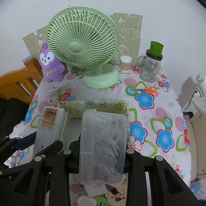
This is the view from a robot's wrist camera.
The camera sees the green fan near x=83, y=47 at a depth of 21.9 cm.
The camera sees the surface at x=74, y=71 at a depth of 50.0 cm.
The z-distance from the camera to the flowered tablecloth near x=154, y=120 is 31.1 cm.
The distance from the camera to the surface at x=20, y=63 is 43.3 cm.
distance from the surface at x=44, y=56 to the flowered tablecloth near x=154, y=120 is roughly 54.2 cm
